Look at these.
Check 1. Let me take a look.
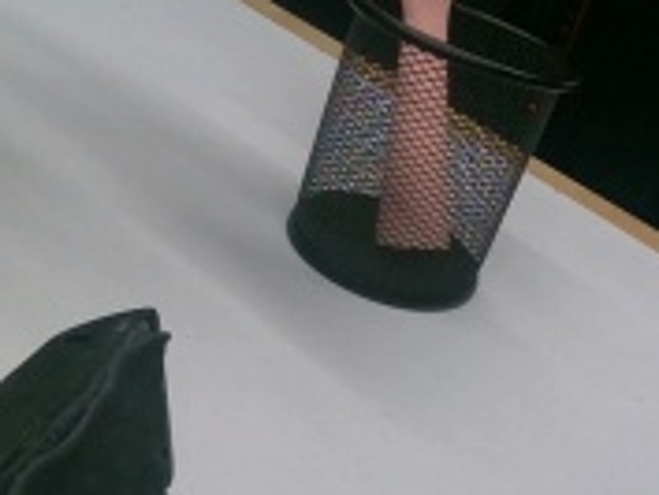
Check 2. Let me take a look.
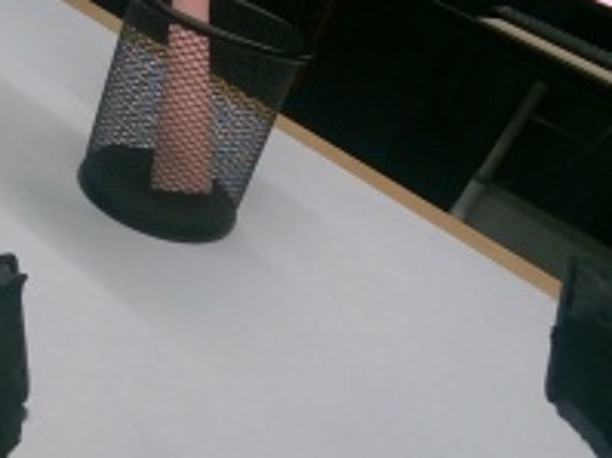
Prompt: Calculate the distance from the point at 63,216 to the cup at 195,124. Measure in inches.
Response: about 2.8 inches

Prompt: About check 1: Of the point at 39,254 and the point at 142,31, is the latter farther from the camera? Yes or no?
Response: yes

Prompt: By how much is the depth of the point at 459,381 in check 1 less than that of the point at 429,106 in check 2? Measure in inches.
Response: 58.5 inches

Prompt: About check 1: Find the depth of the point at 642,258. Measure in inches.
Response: about 17.0 inches

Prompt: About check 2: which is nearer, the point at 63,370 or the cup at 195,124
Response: the point at 63,370

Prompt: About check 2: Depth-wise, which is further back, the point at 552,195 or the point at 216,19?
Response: the point at 552,195

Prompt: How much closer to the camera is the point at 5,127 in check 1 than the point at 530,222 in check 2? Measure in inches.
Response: 54.0 inches

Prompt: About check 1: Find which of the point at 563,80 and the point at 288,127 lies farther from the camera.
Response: the point at 288,127

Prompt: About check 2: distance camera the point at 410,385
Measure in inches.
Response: about 11.5 inches

